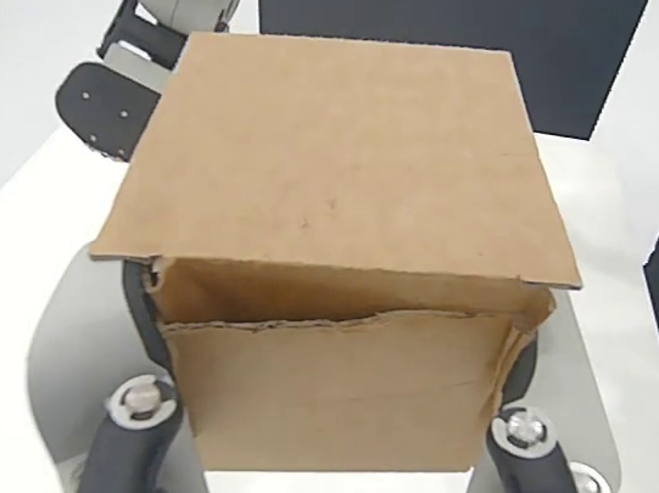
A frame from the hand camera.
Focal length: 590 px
how wide is the carton, more than 5.6 cm? Reply YES or NO. YES
